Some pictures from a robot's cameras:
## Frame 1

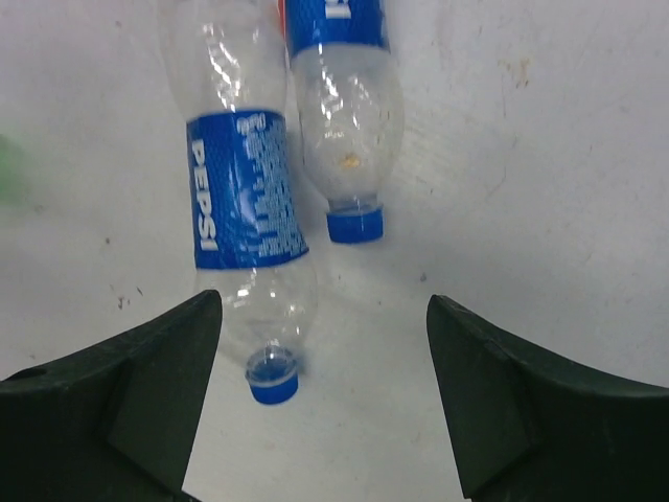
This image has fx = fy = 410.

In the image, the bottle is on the left.
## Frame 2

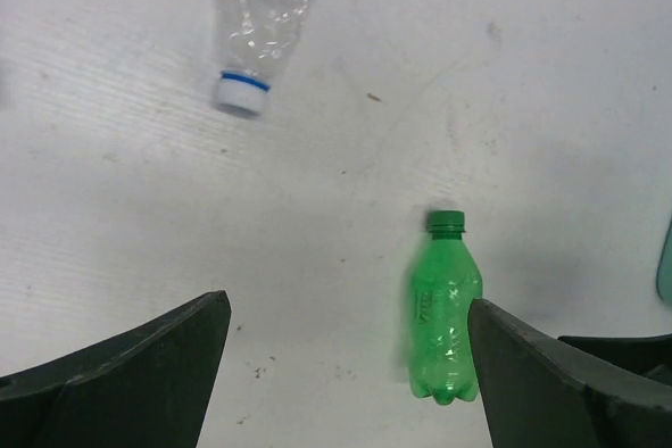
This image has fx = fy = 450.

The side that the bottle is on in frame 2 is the right.
